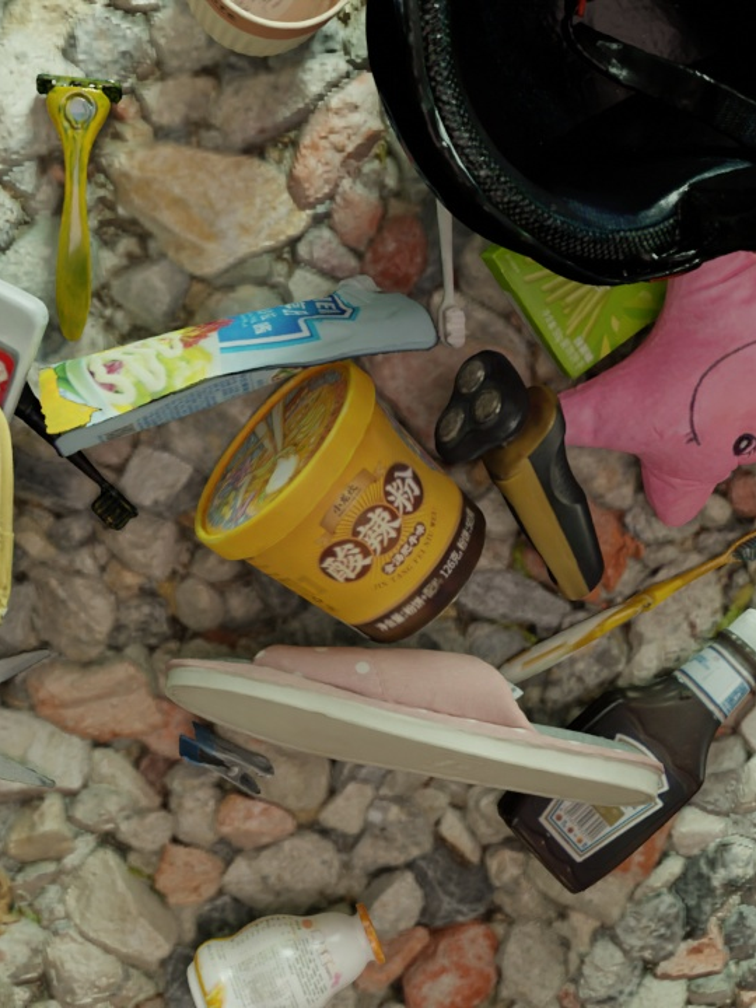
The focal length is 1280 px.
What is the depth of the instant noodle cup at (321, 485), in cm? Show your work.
Edge pixels: (242, 427), (457, 595)
True size ≈ 14.2 cm
Size in pixels = √((457 − 242)² + (595 − 427)²) = 273 px
Distance = focal length × true size / size in pixels = 1280 × 14.2 / 273 = 66.6 cm
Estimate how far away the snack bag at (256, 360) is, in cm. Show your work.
Edge pixels: (43, 414), (421, 305)
True size ≈ 19.7 cm
Size in pixels = √((421 − 43)² + (414 − 305)²) = 393 px
Distance = focal length × true size / size in pixels = 1280 × 19.7 / 393 = 64.2 cm
